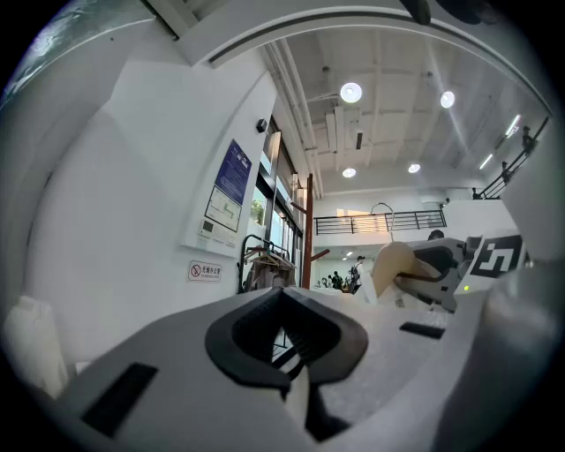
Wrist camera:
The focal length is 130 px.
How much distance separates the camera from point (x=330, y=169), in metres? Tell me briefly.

Along the camera's viewing axis, point (x=330, y=169) is 5.35 meters out.

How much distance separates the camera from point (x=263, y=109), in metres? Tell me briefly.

Along the camera's viewing axis, point (x=263, y=109) is 1.43 meters out.

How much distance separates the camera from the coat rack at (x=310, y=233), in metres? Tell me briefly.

Along the camera's viewing axis, the coat rack at (x=310, y=233) is 0.56 meters out.

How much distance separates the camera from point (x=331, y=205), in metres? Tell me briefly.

Along the camera's viewing axis, point (x=331, y=205) is 6.12 meters out.

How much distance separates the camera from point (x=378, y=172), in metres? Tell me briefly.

Along the camera's viewing axis, point (x=378, y=172) is 5.12 meters out.

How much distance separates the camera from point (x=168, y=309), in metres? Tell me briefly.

Along the camera's viewing axis, point (x=168, y=309) is 0.45 meters out.

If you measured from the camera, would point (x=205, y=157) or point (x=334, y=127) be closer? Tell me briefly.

Of point (x=205, y=157) and point (x=334, y=127), the shallower in depth is point (x=205, y=157).

